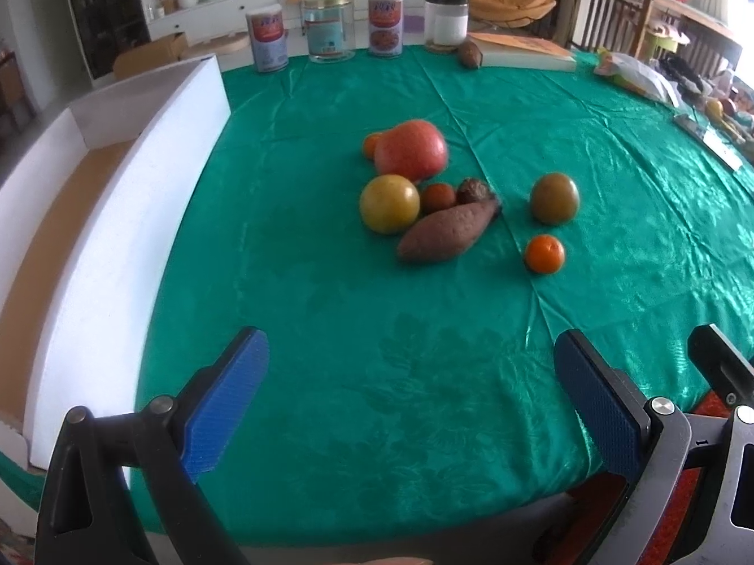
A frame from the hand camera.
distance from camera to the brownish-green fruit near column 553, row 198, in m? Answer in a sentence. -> Looking through the camera, the brownish-green fruit near column 553, row 198 is about 0.289 m away.
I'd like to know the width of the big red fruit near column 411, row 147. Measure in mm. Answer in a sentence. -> The span of the big red fruit near column 411, row 147 from edge to edge is 68 mm.
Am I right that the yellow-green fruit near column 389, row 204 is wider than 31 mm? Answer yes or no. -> Yes.
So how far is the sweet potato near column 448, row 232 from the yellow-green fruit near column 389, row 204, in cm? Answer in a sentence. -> The distance separating the sweet potato near column 448, row 232 and the yellow-green fruit near column 389, row 204 is roughly 5.2 cm.
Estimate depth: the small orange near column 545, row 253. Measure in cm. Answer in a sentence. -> The distance from the camera to the small orange near column 545, row 253 is 26.2 cm.
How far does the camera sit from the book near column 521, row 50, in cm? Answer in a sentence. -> The book near column 521, row 50 is at a depth of 56.7 cm.
